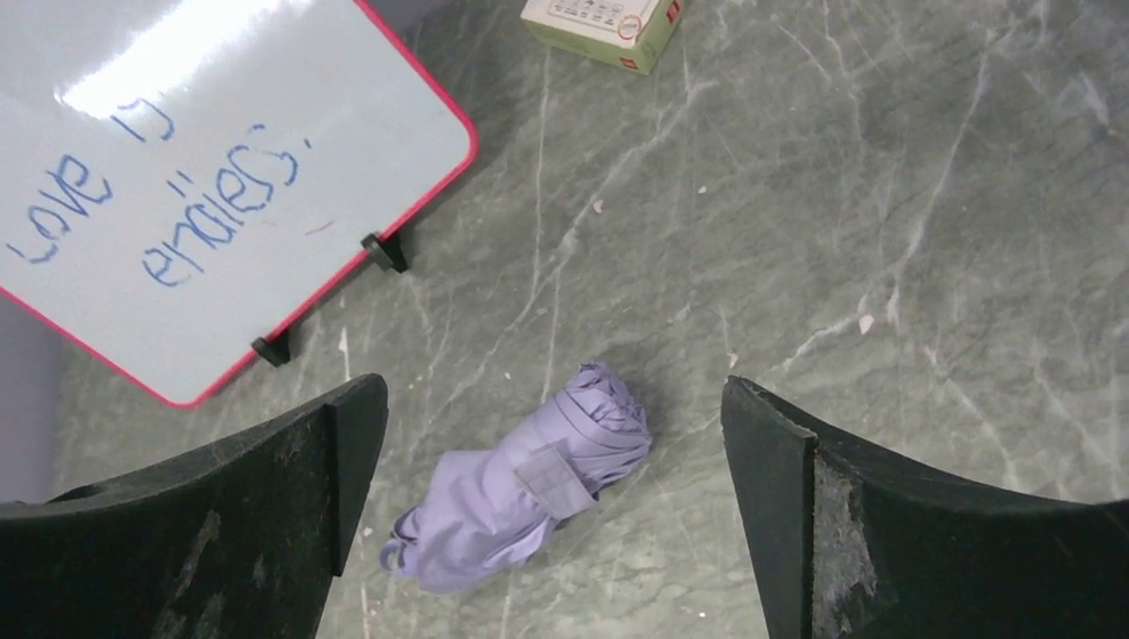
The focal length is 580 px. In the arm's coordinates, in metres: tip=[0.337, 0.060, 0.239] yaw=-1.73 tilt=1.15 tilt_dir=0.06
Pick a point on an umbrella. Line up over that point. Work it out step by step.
Umbrella: pixel (519, 482)
Going straight down, the gripper lands at: (733, 425)
Offset right in the picture ≈ -0.116 m
Offset up in the picture ≈ -0.034 m
Picture right, in the arm's axes = (cos(yaw), sin(yaw)) = (cos(-1.73), sin(-1.73)) = (-0.159, -0.987)
Picture up, in the arm's axes = (-sin(yaw), cos(yaw)) = (0.987, -0.159)
Move = offset right · picture right + offset up · picture up = -0.116 · (-0.159, -0.987) + (-0.034) · (0.987, -0.159) = (-0.015, 0.120) m
Target = tip + move = (0.337, 0.060) + (-0.015, 0.120) = (0.322, 0.180) m
Distance to move = √((-0.015)² + 0.120²) = 0.121 m
Lined up before the move (within 0.02 m)? 0.121 ≥ 0.02, so no
